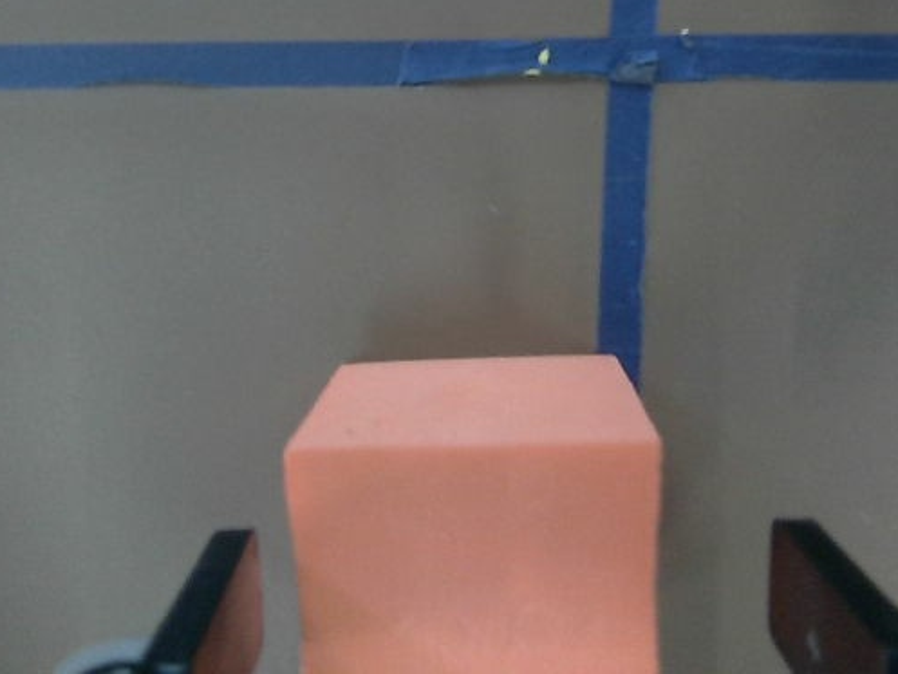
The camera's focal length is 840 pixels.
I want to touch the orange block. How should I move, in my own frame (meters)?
0.008 m left, 0.020 m up, 0.026 m back
